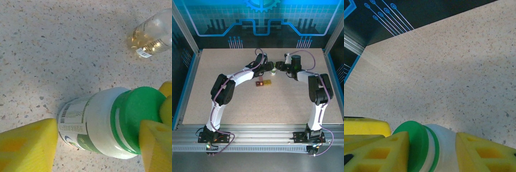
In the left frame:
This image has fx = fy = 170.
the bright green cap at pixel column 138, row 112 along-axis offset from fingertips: 1.1 cm
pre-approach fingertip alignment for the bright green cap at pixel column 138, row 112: 2.4 cm to the right, 0.2 cm up
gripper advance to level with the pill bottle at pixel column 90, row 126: 2.2 cm
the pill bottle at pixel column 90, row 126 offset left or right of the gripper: 0.5 cm to the left
